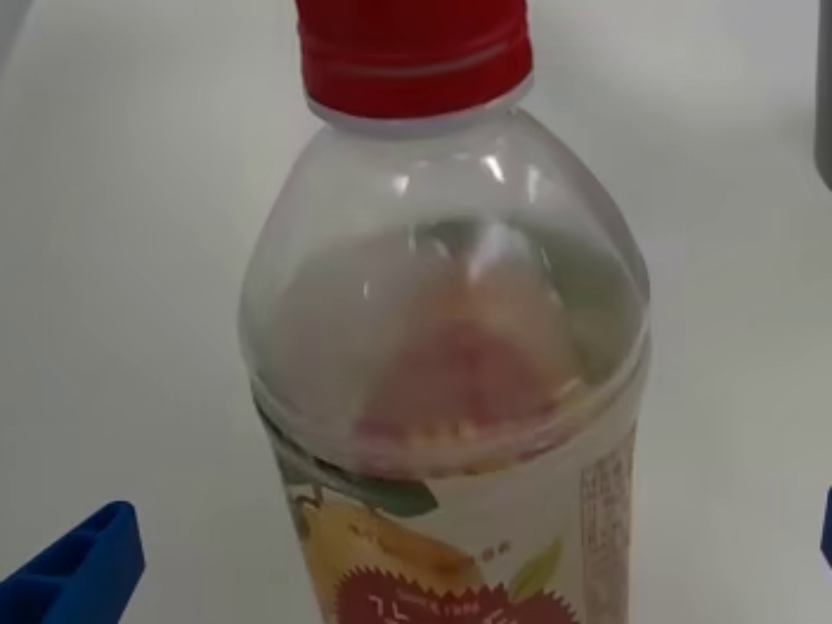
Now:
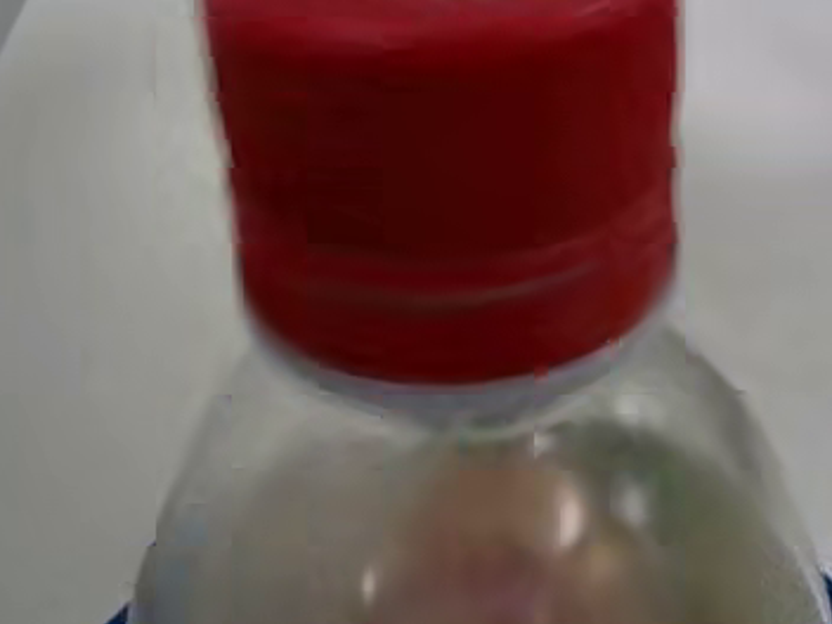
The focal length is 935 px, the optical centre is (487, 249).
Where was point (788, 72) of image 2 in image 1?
[730, 45]
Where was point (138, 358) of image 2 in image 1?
[154, 282]
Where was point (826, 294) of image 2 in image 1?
[744, 228]
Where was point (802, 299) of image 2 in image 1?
[724, 232]
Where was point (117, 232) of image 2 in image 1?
[130, 183]
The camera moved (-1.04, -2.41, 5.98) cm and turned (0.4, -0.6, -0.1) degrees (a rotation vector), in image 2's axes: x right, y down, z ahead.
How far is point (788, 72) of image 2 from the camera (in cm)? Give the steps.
In image 1: (730, 45)
Lens distortion: small
Without the rotation = (730, 45) rotated by (-0.4, 0.6, 0.1) degrees = (740, 52)
Disparity in x = 740 - 788 = -48 px
Pixels from centre = 740 - 487 = 253 px
Depth = (focal length * move right - pixels from centre * move ahead) / disparity = (935 * (-1.04) - 253 * 5.98) / (-48) = (-972.4 - 1512.94) / (-48) = -2485.34 / (-48) = 51.8 cm
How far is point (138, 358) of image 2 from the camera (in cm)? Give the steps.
In image 1: (154, 282)
Lens distortion: small
Without the rotation = (154, 282) rotated by (-0.4, 0.6, 0.1) degrees = (165, 288)
Disparity in y = 288 - 358 = -70 px
Pixels from centre = 288 - 249 = 39 px
Depth = (focal length * move down - pixels from centre * move ahead) / disparity = (935 * (-2.41) - 39 * 5.98) / (-70) = (-2253.35 - 233.22) / (-70) = -2486.57 / (-70) = 35.5 cm
